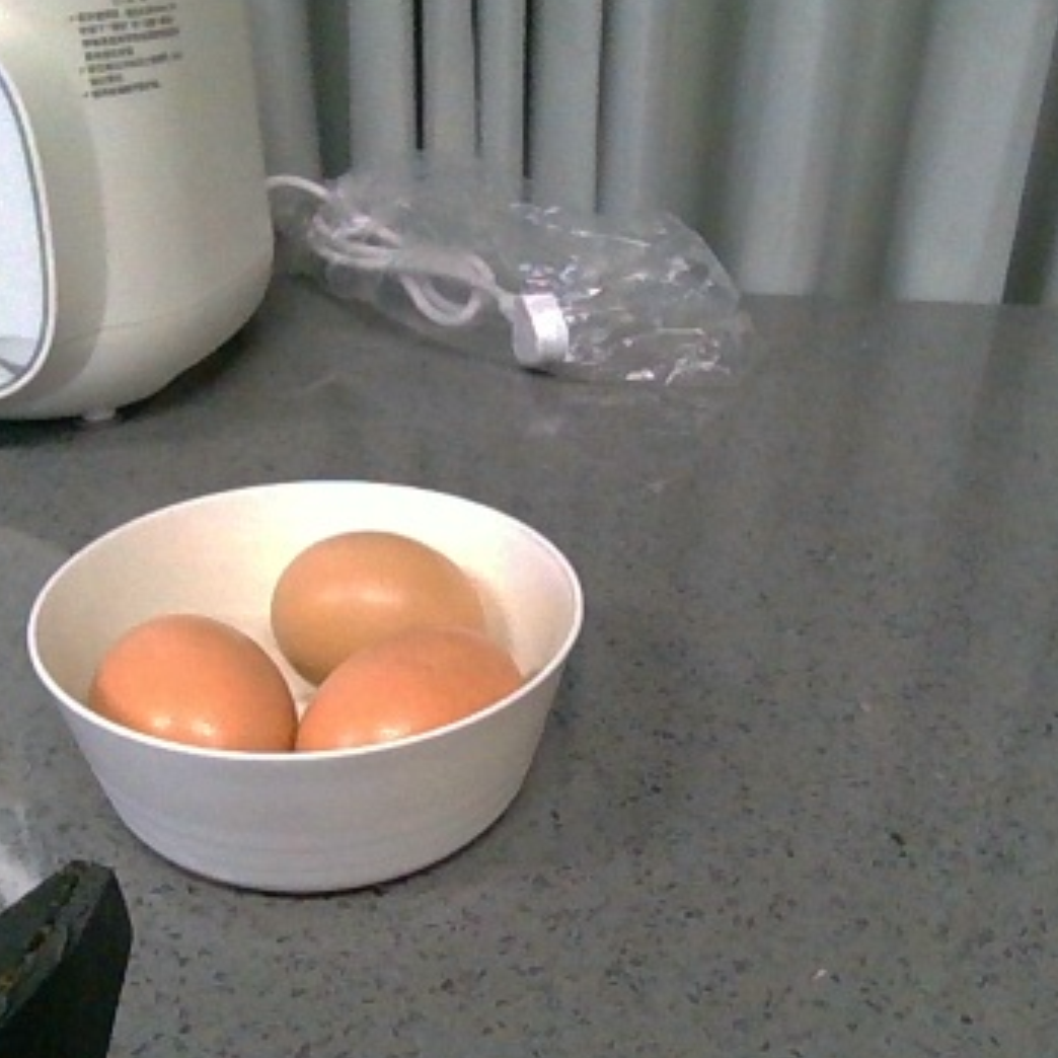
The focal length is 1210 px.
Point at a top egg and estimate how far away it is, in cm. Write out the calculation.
Pixel: (351, 591)
Edges: (271, 626), (457, 568)
Apparent span = sqrt((457 - 271)^2 + (626 - 568)^2) = 195 px
Physical span ≈ 4.7 cm
Depth = focal length * physical span / apparent span = 1210 * 4.7 / 195 = 29.2 cm
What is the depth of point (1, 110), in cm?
37.7
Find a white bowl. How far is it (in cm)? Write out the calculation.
Pixel: (296, 819)
Edges: (50, 687), (554, 687)
Apparent span = 554 - 50 = 504 px
Physical span ≈ 10.3 cm
Depth = focal length * physical span / apparent span = 1210 * 10.3 / 504 = 24.7 cm
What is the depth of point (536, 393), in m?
0.514
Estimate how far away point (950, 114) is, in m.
0.629
